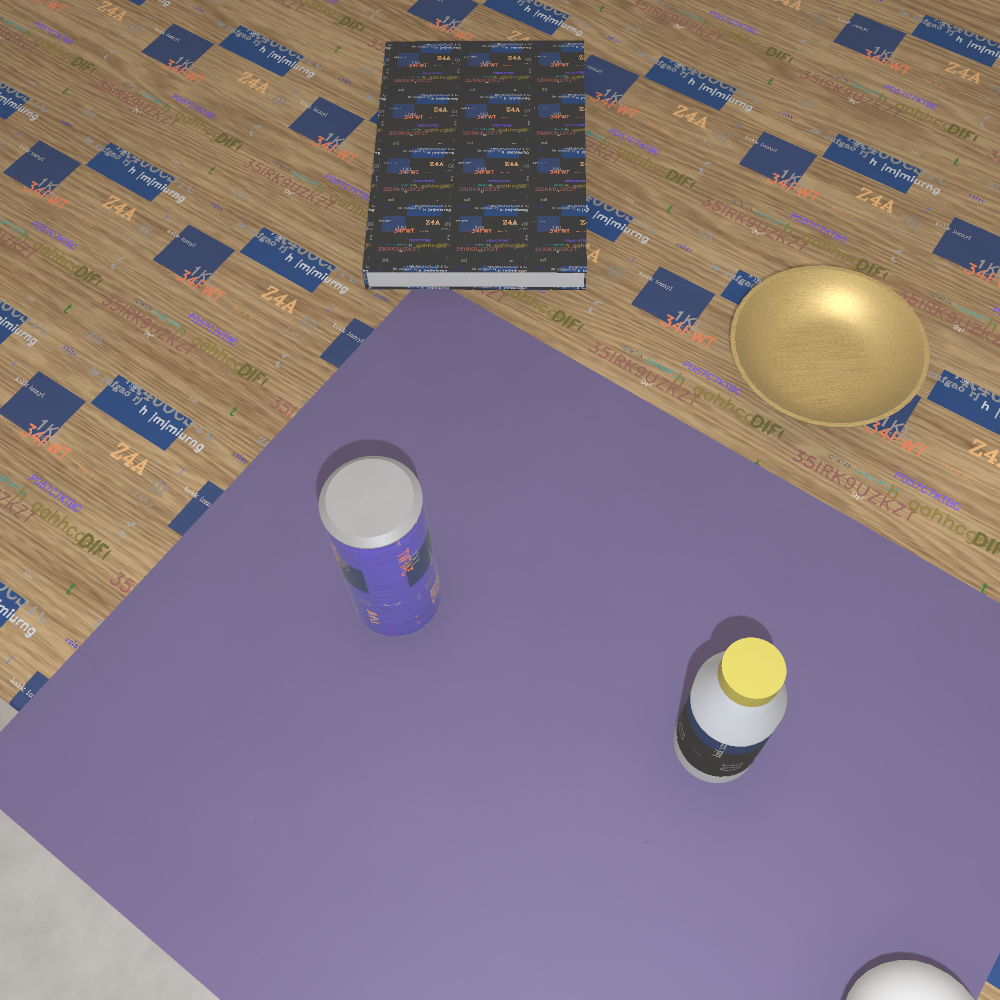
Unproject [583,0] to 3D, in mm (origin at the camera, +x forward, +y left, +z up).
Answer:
(928, -69, 413)

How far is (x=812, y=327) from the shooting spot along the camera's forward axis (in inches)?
30.15

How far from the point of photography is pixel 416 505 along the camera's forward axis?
56.6 centimetres

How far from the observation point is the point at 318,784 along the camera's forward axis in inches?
25.01

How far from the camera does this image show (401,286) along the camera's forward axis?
2.610 feet

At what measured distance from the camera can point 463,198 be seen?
2.646 feet

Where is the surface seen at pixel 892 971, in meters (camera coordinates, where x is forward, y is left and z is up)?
(0.537, -0.188, -0.226)

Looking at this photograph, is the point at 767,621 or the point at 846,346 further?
the point at 846,346

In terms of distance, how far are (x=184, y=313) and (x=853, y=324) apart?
0.464m

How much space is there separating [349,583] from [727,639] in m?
0.227

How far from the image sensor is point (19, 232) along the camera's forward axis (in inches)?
32.67

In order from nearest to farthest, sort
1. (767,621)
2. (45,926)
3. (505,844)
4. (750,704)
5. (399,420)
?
1. (750,704)
2. (505,844)
3. (767,621)
4. (399,420)
5. (45,926)

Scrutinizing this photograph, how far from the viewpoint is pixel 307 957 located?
593 mm

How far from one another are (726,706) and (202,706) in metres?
0.308

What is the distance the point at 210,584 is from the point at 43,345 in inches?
9.03

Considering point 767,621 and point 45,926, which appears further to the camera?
point 45,926

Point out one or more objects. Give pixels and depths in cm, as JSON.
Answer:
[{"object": "bottle", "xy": [731, 710], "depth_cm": 53.8}, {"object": "can", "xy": [382, 544], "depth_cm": 55.9}]

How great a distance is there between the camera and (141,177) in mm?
852
